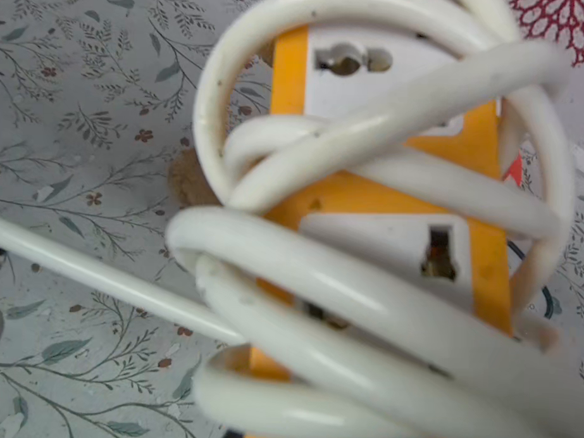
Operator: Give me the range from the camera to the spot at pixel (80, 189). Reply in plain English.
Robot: Maybe 44.6cm.
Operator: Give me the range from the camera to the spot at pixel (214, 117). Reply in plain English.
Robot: Maybe 10.1cm.
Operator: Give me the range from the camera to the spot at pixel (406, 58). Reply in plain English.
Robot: Maybe 7.9cm.
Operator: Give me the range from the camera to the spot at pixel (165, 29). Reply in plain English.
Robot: Maybe 57.1cm.
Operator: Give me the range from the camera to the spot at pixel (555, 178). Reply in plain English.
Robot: Maybe 7.6cm.
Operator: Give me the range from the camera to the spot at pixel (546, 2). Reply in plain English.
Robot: Maybe 44.6cm.
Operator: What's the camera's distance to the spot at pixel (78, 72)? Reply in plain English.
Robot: 52.2cm or so.
